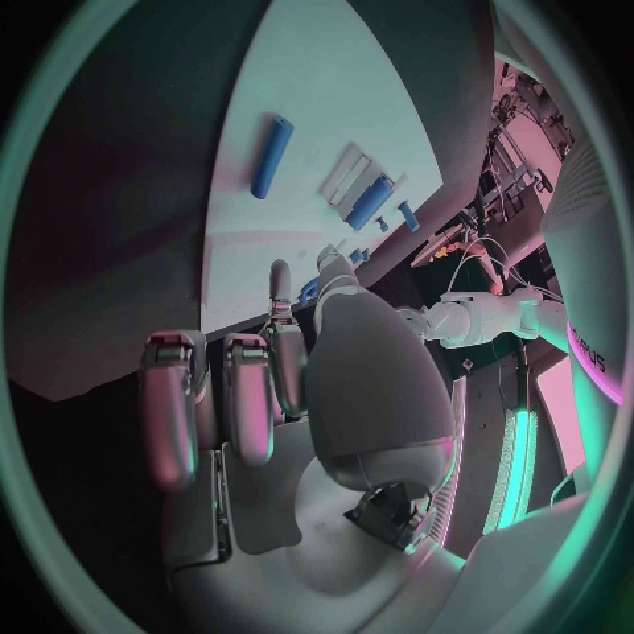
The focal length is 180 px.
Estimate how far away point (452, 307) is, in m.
0.34
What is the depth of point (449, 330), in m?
0.34
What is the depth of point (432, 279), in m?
2.25
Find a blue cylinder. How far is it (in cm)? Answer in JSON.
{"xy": [379, 190], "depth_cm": 16.2}
